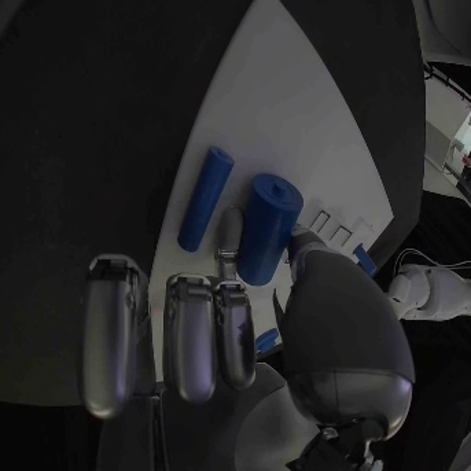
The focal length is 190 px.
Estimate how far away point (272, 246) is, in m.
0.11
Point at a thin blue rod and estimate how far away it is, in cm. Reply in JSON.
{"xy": [205, 197], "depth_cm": 8.9}
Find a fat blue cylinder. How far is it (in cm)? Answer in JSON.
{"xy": [267, 227], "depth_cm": 10.1}
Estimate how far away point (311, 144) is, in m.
0.12
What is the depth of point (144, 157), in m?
0.08
